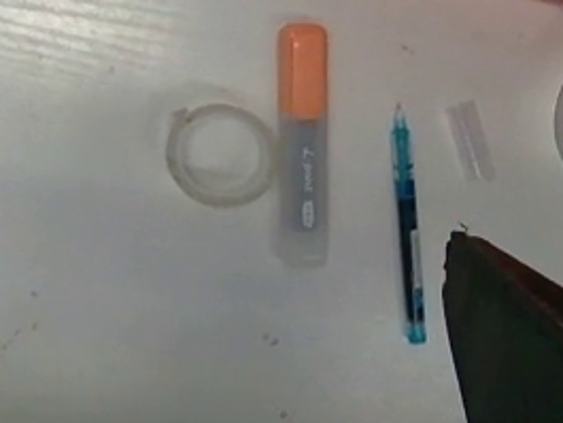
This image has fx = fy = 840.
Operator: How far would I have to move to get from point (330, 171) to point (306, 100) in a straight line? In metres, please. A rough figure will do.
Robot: About 0.04 metres.
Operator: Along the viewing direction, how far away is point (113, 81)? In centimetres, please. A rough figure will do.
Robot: About 39 centimetres.
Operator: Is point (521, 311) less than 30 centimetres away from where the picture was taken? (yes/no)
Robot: Yes.
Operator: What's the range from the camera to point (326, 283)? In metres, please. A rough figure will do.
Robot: About 0.43 metres.
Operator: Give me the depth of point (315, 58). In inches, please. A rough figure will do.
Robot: About 15 inches.
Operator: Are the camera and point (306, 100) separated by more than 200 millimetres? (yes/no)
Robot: Yes.
